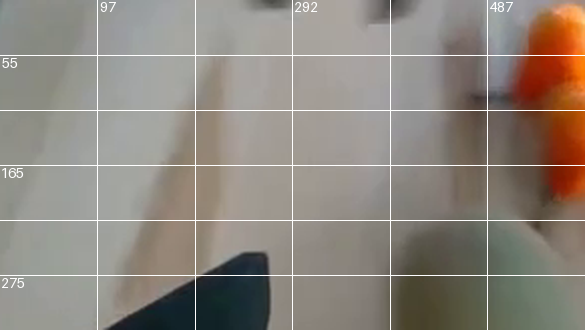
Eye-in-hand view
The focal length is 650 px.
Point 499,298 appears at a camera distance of 192 millimetres.
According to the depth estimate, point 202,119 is 261 millimetres from the camera.
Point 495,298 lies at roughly 192 millimetres from the camera.
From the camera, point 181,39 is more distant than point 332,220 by 62 millimetres.
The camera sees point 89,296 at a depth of 239 millimetres.
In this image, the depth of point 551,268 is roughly 190 millimetres.
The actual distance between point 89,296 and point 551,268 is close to 155 millimetres.
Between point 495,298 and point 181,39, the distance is 169 millimetres.
